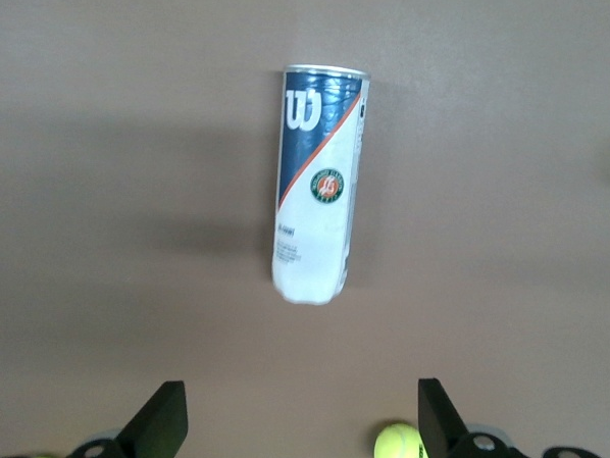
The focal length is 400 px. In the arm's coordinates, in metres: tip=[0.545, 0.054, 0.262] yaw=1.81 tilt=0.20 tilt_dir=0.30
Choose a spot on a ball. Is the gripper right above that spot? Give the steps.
Ball: at (400, 452)
Where the gripper would land: (311, 239)
Offset right in the image ≈ 0.098 m
Offset up in the image ≈ -0.272 m
Image right, in the arm's axes = (cos(yaw), sin(yaw)) = (cos(1.81), sin(1.81)) = (-0.237, 0.972)
Image up, in the arm's axes = (-sin(yaw), cos(yaw)) = (-0.972, -0.237)
Move = offset right × image right + offset up × image up = 0.098 × (-0.237, 0.972) + (-0.272) × (-0.972, -0.237) = (0.241, 0.160) m
Target = tip + move = (0.545, 0.054) + (0.241, 0.160) = (0.786, 0.214) m
Distance to move = √(0.241² + 0.160²) = 0.289 m
Lined up (within 0.02 m)? 0.289 ≥ 0.02, so no
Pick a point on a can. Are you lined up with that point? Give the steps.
Can: at (324, 97)
Where the gripper would land: (311, 239)
Offset right in the image ≈ 0.014 m
Offset up in the image ≈ 0.120 m
Image right, in the arm's axes = (cos(yaw), sin(yaw)) = (cos(1.81), sin(1.81)) = (-0.237, 0.972)
Image up, in the arm's axes = (-sin(yaw), cos(yaw)) = (-0.972, -0.237)
Move = offset right × image right + offset up × image up = 0.014 × (-0.237, 0.972) + 0.120 × (-0.972, -0.237) = (-0.120, -0.015) m
Target = tip + move = (0.545, 0.054) + (-0.120, -0.015) = (0.425, 0.039) m
Distance to move = √((-0.120)² + (-0.015)²) = 0.121 m
Lined up (within 0.02 m)? 0.121 ≥ 0.02, so no
